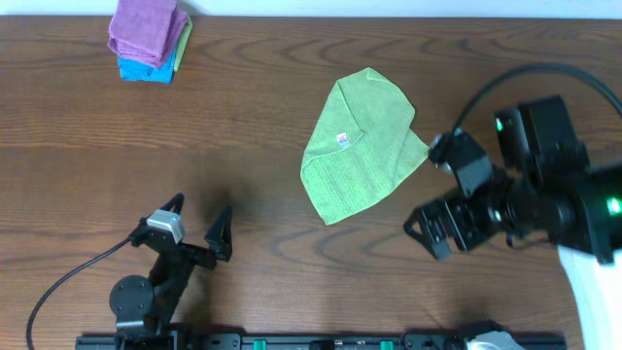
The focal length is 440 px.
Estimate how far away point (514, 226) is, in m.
0.459
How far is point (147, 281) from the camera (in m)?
0.578
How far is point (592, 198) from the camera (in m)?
0.343
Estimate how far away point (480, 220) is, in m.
0.493
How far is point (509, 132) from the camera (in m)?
0.436
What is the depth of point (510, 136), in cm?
43.6
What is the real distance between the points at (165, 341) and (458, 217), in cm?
43.2
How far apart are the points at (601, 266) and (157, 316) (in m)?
0.523
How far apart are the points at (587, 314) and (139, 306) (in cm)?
49.5
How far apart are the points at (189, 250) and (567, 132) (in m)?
0.513
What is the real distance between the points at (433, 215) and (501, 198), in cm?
7.8
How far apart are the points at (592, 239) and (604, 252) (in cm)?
1.4
